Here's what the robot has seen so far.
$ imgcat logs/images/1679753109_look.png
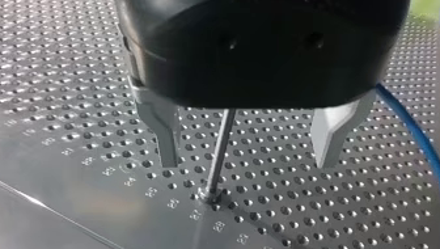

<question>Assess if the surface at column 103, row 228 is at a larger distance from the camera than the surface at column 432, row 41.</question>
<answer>No.</answer>
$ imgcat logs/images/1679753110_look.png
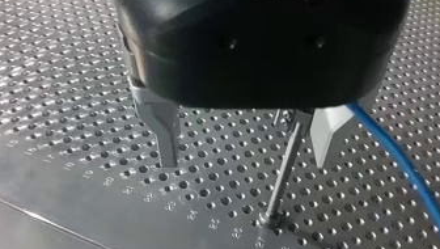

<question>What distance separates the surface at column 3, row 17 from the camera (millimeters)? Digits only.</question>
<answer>510</answer>
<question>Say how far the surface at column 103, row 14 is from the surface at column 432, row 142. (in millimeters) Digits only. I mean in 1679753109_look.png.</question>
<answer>428</answer>
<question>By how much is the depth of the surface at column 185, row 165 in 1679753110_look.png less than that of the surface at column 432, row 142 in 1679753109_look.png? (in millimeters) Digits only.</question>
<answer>76</answer>
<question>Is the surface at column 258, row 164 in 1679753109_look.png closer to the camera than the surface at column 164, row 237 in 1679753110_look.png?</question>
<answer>No.</answer>
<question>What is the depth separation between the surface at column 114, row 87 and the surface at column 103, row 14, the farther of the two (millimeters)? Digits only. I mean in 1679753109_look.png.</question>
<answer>117</answer>
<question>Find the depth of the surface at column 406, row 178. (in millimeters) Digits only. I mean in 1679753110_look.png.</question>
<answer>373</answer>
